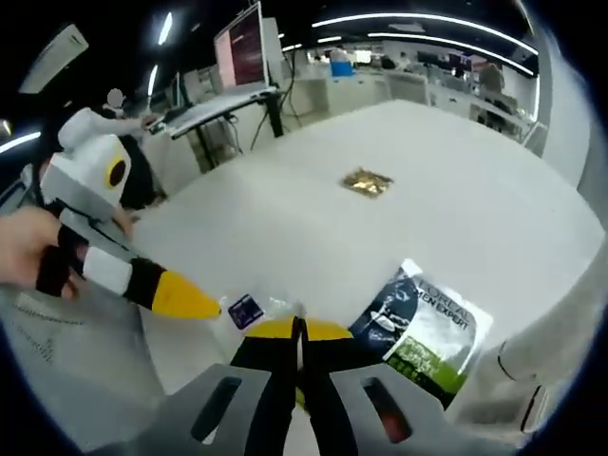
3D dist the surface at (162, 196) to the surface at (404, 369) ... 2224 mm
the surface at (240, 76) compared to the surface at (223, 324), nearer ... The surface at (223, 324)
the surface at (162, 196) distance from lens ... 1699 mm
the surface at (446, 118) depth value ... 539 mm
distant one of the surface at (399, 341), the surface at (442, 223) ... The surface at (442, 223)
